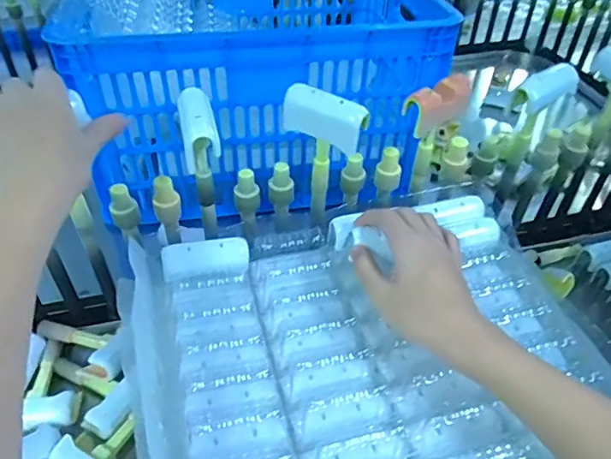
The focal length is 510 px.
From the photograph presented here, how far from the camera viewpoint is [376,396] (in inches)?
15.61

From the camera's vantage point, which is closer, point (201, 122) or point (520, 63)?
point (201, 122)

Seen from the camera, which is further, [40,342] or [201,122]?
[40,342]

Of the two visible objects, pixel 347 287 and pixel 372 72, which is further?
pixel 372 72

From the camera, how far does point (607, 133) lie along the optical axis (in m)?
0.607

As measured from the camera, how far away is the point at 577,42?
3.509ft

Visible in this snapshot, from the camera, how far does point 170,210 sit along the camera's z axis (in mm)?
495

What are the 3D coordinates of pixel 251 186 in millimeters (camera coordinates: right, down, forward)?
(-53, -42, 496)

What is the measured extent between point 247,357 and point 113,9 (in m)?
0.462

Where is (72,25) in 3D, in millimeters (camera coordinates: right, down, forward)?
(-266, -233, 578)

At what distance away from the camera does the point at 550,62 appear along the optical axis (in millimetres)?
1142

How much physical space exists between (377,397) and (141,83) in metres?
0.433

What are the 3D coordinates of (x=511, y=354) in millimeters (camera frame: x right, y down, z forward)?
(138, 84, 340)

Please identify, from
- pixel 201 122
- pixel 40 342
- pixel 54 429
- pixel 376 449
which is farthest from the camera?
pixel 40 342

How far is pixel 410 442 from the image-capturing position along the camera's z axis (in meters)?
0.372

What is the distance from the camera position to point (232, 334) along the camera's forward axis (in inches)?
17.17

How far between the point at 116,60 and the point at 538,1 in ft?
3.034

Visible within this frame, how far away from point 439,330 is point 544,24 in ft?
3.220

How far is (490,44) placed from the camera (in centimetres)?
117.1

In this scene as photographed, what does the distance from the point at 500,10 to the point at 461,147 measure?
73.3cm

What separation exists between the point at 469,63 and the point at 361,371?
995mm

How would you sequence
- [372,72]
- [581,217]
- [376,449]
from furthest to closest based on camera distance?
[581,217] → [372,72] → [376,449]

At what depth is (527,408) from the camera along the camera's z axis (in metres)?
0.331
